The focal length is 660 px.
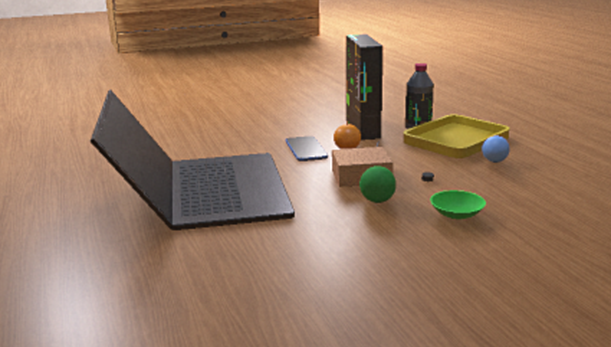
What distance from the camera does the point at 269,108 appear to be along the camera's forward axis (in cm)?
185.2

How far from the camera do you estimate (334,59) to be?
2.44 metres

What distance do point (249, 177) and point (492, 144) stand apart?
51.7 centimetres

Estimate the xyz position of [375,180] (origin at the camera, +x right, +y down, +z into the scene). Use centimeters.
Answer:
(12.9, 1.3, 120.2)

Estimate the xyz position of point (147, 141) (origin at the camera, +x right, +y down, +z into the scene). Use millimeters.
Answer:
(-325, -65, 1354)

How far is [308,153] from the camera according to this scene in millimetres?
1480

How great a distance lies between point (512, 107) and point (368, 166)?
2.267 feet

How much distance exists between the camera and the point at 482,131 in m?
1.61

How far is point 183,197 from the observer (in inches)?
49.28

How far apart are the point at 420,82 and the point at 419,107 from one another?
6.0cm

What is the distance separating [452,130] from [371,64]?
0.28 meters

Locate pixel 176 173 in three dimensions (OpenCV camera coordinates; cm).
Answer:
(-27.0, 0.0, 137.3)

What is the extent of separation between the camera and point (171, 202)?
123.2 centimetres

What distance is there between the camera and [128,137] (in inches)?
49.25

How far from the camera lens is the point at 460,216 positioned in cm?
114.5

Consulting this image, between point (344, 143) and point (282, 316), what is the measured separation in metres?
0.65

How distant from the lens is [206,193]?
126.8 centimetres

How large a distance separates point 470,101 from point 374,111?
44.4 cm
